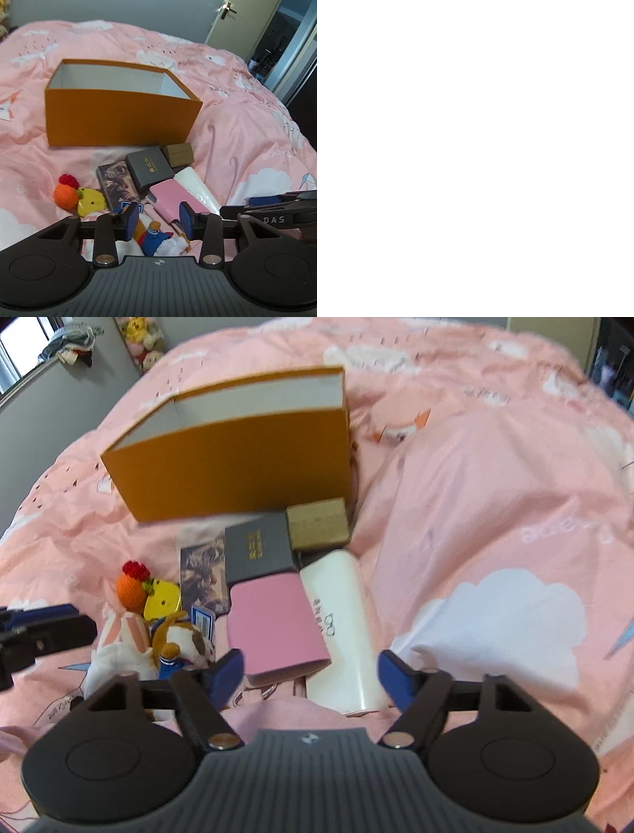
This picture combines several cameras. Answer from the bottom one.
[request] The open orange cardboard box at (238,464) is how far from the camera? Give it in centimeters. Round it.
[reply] Close to 28 cm.
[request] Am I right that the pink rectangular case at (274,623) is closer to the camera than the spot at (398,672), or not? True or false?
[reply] False.
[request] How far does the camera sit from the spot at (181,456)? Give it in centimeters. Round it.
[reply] That's 27 cm.
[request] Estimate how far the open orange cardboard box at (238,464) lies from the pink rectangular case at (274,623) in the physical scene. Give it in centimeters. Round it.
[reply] Looks like 16 cm.
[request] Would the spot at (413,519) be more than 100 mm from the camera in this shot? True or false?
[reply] True.
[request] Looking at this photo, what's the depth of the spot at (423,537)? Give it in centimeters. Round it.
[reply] Close to 23 cm.
